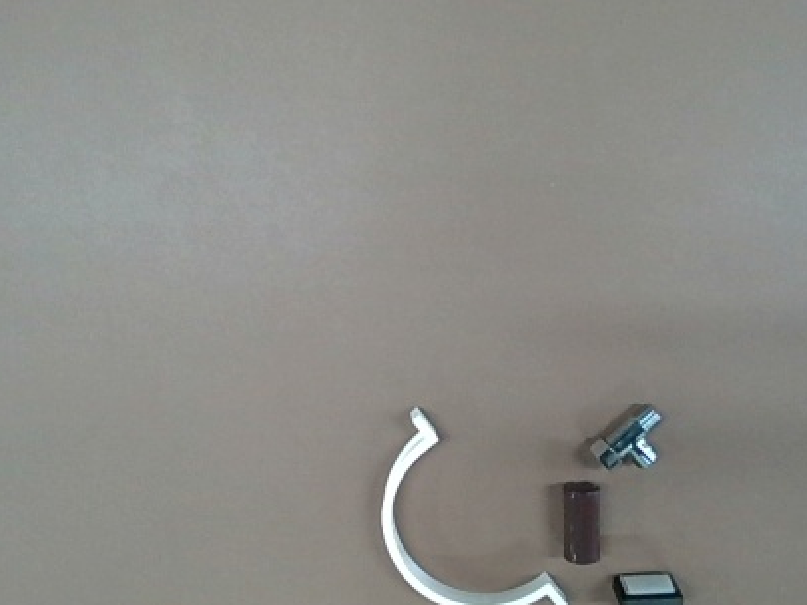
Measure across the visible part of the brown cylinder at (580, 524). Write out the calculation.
Real size ~ 6.5 cm
Edges: (580, 482), (580, 564)
Size in pixels = 564 - 482 = 82 px
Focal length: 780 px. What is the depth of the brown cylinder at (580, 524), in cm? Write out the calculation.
Distance from the camera = focal length * real size / size in pixels = 780 * 6.5 / 82 = 61.8 cm
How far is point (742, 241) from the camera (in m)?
0.600
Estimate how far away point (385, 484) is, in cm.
61.3
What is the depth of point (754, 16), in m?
0.573
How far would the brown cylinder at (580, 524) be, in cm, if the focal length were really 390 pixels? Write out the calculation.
Distance from the camera = focal length * real size / size in pixels = 390 * 6.5 / 82 = 30.9 cm
